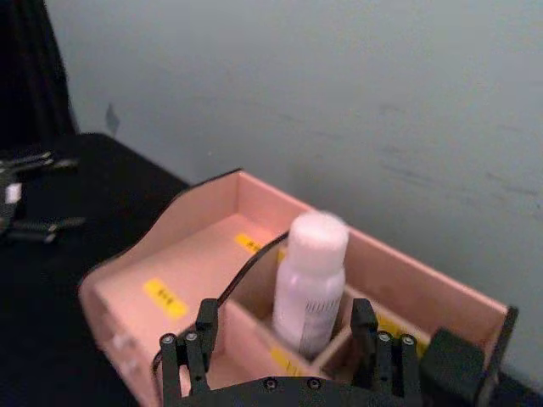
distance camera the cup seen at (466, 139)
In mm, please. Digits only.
cup not found
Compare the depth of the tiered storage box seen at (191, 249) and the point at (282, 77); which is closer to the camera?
tiered storage box seen at (191, 249)
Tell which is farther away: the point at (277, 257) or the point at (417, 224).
point at (417, 224)
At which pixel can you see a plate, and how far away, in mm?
not visible
